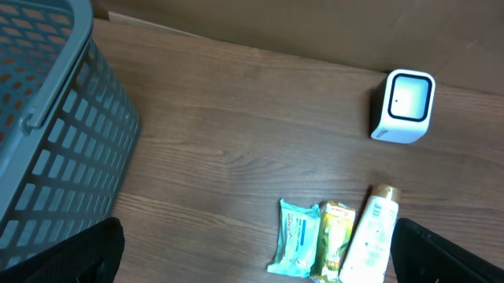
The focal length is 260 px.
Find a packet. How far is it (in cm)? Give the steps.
Pixel: (300, 219)
Opposite edges: (279, 236), (315, 242)
Apparent size = √((315 - 279)² + (242 - 236)²) = 36 px
True size ≈ 6.3 cm
Distance = focal length × true size / apparent size = 260 × 6.3 / 36 = 45.5 cm
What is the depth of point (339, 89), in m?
0.560
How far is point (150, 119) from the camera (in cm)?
53.5
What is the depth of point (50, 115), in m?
0.243
